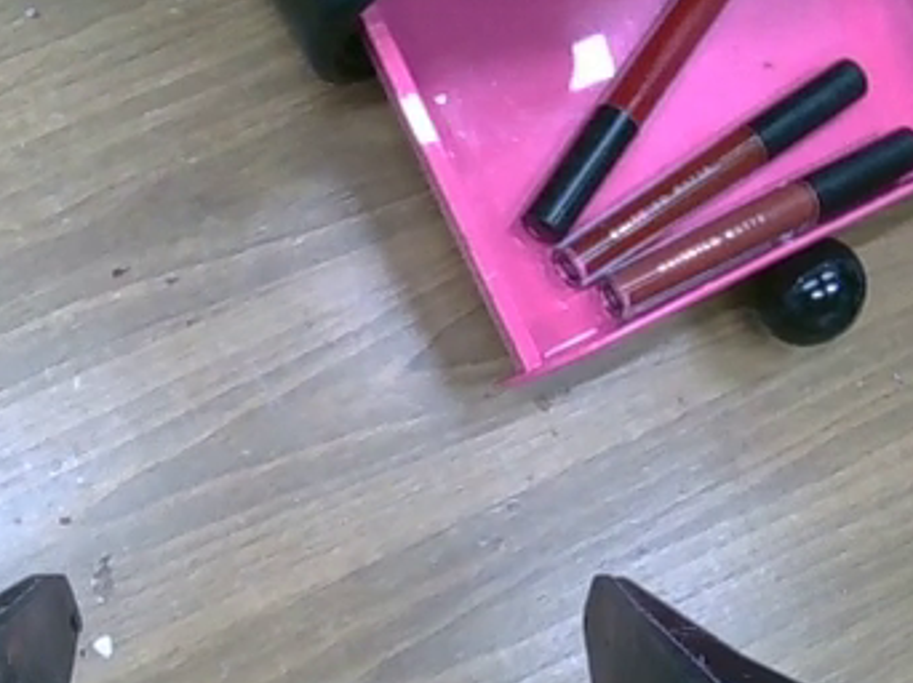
Input: How far ahead of the fingertips is the lip tube at (599, 249), measured along the gripper's pointing direction?
A. 7.6 cm
B. 20.9 cm
C. 10.6 cm
D. 14.9 cm
Output: D
Input: Is the lip tube at (599, 249) to the gripper's left or to its right?
A. right
B. left
Output: A
